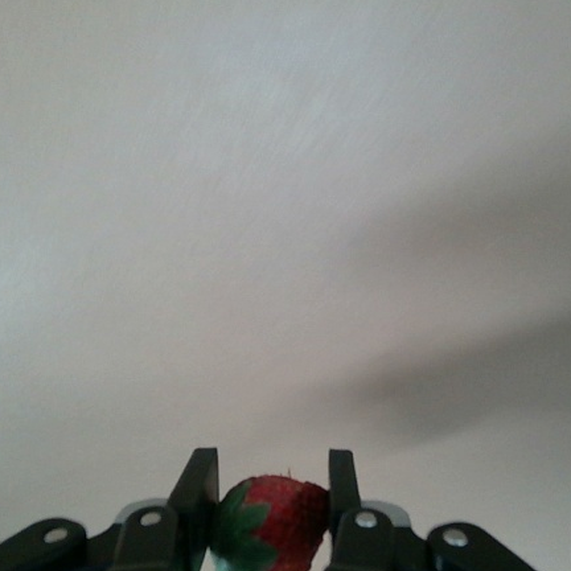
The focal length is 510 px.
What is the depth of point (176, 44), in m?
0.216
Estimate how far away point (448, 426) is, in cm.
23.5
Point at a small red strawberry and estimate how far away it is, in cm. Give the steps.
Position in the image: (271, 518)
Endpoints: (213, 525), (316, 550)
Span in the image = √((316 - 213)² + (550 - 525)²) = 106 px
True span ≈ 2.7 cm
Distance = focal length × true span / span in the image = 510 × 2.7 / 106 = 13.0 cm
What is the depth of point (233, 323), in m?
0.246
